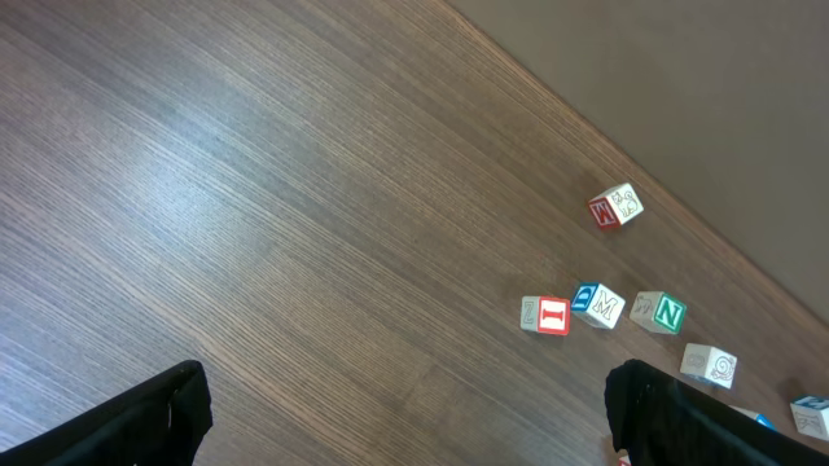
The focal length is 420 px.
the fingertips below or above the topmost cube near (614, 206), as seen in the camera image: below
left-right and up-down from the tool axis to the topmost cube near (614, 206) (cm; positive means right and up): [+18.1, -7.5]
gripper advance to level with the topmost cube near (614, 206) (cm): 28.6
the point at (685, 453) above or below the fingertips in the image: below
